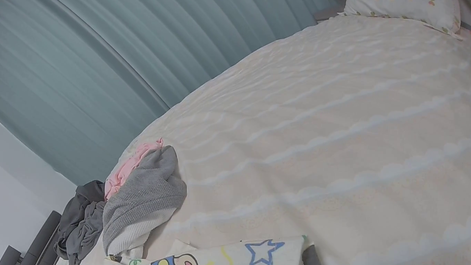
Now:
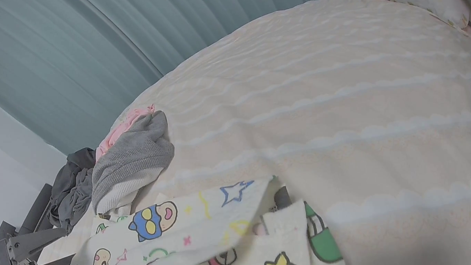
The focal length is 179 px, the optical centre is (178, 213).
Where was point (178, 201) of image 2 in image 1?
[198, 255]
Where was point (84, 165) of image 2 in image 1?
[93, 198]
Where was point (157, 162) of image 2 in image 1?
[170, 203]
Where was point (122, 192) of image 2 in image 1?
[134, 234]
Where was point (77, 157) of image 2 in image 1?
[86, 190]
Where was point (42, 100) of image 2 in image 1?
[52, 129]
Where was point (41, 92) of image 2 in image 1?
[51, 121]
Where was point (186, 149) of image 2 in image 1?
[200, 189]
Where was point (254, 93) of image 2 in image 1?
[266, 130]
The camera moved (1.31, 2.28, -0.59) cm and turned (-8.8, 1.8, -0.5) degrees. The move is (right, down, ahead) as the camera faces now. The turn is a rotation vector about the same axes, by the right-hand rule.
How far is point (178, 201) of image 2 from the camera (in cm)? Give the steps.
In image 1: (198, 255)
Lens distortion: small
Without the rotation = (198, 255) rotated by (8.8, -1.8, 0.5) degrees = (192, 227)
Shift in y = 227 - 201 = 26 px
Pixels from centre = 227 - 213 = 14 px
Depth = (focal length × move down - pixels from centre × move ahead) / shift = (179 × 2.28 - 14 × (-0.59)) / 26 = (408.12 - (-8.26)) / 26 = 416.38 / 26 = 16.0 cm
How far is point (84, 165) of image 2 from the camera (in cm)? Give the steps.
In image 1: (93, 198)
Lens distortion: too large to triangulate
Estimated depth ≈ 55.0 cm
